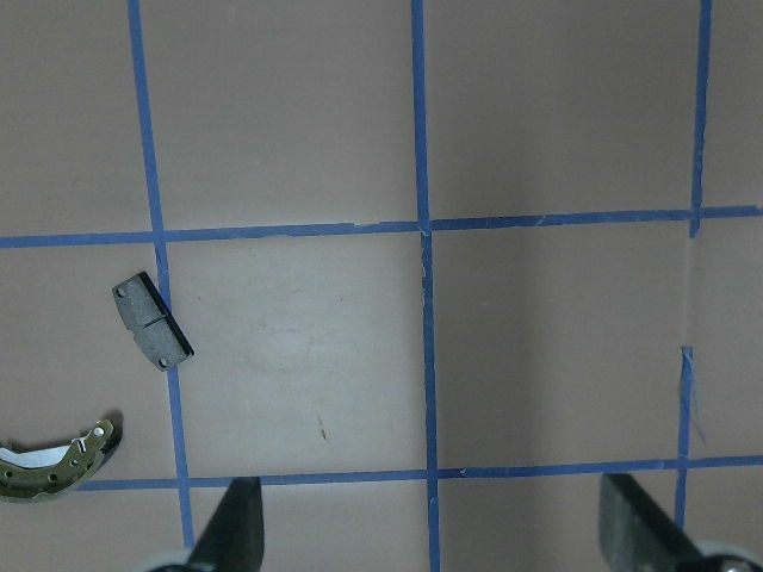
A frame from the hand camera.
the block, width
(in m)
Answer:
0.041 meters.
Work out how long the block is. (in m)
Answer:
0.089 meters.
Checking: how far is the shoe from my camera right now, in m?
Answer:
0.513 meters.
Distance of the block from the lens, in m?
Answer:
0.502 meters.
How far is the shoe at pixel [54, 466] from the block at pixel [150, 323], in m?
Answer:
0.165 meters.
